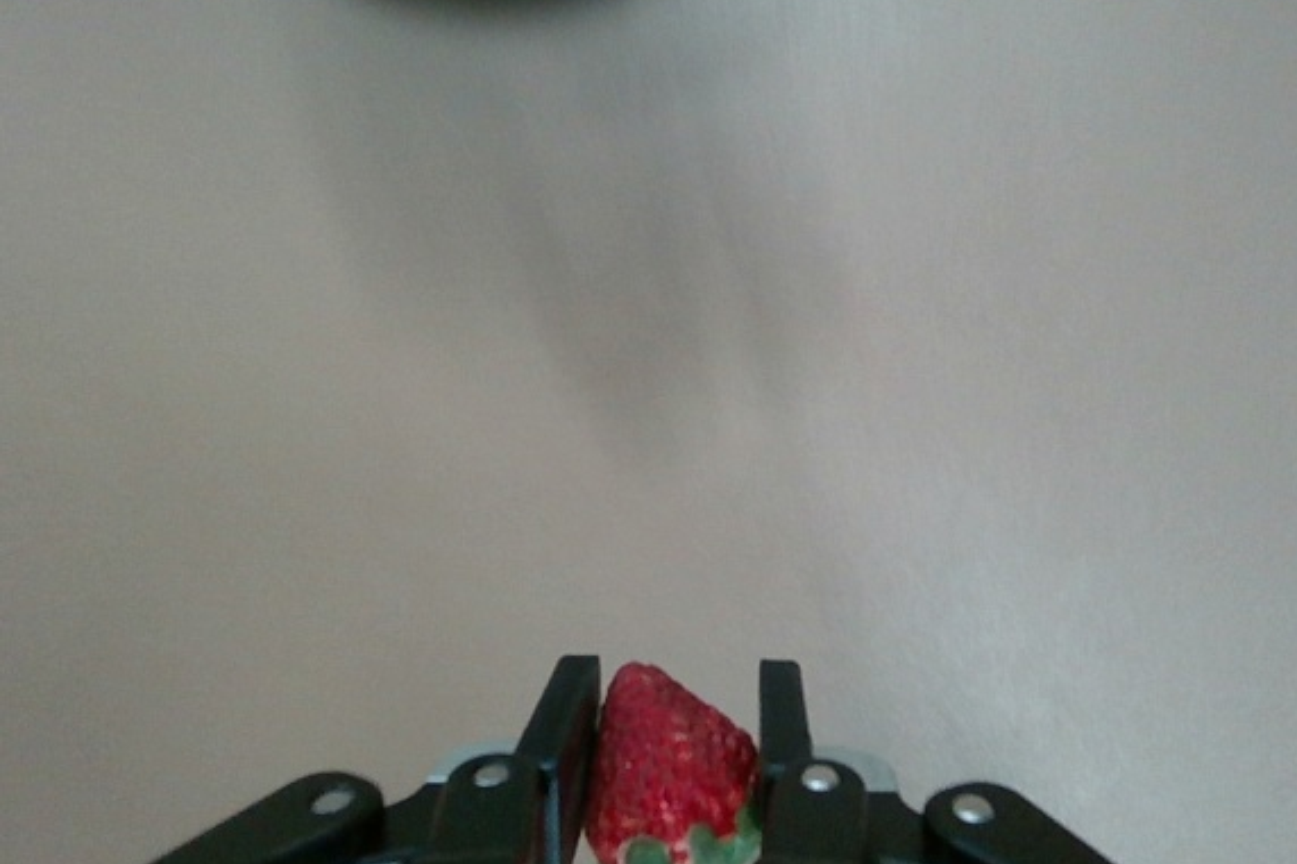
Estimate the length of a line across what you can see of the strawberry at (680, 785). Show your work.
Physical size ≈ 2.5 cm
Edges: (590, 785), (751, 785)
Size in pixels = 751 - 590 = 161 px
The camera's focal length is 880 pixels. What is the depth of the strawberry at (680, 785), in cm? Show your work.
Depth = focal length · physical size / size in pixels = 880 · 2.5 / 161 = 13.7 cm
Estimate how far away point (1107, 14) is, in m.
0.239
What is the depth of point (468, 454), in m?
0.269
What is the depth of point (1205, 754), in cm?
26.4
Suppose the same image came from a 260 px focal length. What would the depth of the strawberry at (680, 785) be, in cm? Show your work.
Depth = focal length · physical size / size in pixels = 260 · 2.5 / 161 = 4.0 cm
